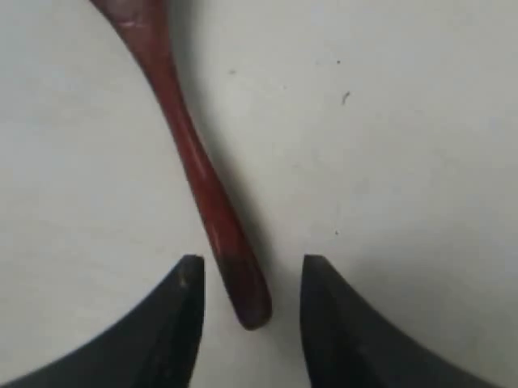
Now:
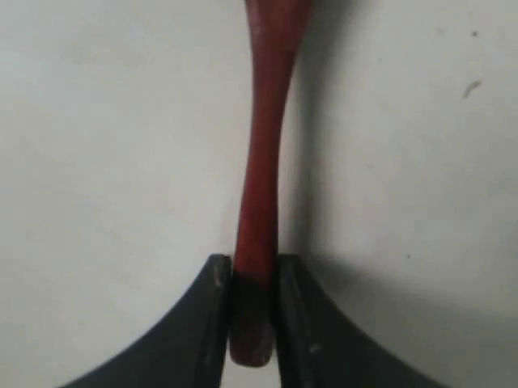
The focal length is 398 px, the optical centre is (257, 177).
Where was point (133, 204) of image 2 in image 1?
[101, 245]
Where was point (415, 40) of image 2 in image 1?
[304, 71]
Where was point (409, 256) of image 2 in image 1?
[335, 232]
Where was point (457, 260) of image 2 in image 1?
[367, 226]
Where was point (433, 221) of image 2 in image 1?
[344, 198]
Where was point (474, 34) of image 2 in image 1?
[338, 63]
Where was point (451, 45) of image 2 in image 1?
[326, 72]
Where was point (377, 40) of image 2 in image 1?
[280, 74]
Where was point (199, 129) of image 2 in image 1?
[158, 161]
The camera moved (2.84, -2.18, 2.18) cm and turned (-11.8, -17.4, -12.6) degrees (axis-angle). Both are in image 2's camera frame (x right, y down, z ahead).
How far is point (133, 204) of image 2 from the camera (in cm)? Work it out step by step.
Match in image 1: (101, 245)
Lens distortion: small
Without the rotation = (101, 245) rotated by (11.8, 17.4, 12.6) degrees = (228, 140)
Disparity in x = 228 − 133 = 95 px
Pixels from centre = 228 − 257 = -29 px
Depth = (focal length × move right − pixels from centre × move ahead) ÷ disparity = (398 × 2.84 − (-29) × 2.18) ÷ 95 = (1130.32 − (-63.22)) ÷ 95 = 1193.54 ÷ 95 = 12.6 cm
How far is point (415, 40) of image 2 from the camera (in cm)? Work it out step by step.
Match in image 1: (304, 71)
Lens distortion: small
Without the rotation = (304, 71) rotated by (11.8, 17.4, 12.6) degrees = (482, -9)
Disparity in x = 482 − 415 = 67 px
Pixels from centre = 482 − 257 = 225 px
Depth = (focal length × move right − pixels from centre × move ahead) ÷ disparity = (398 × 2.84 − 225 × 2.18) ÷ 67 = (1130.32 − 490.5) ÷ 67 = 639.82 ÷ 67 = 9.5 cm
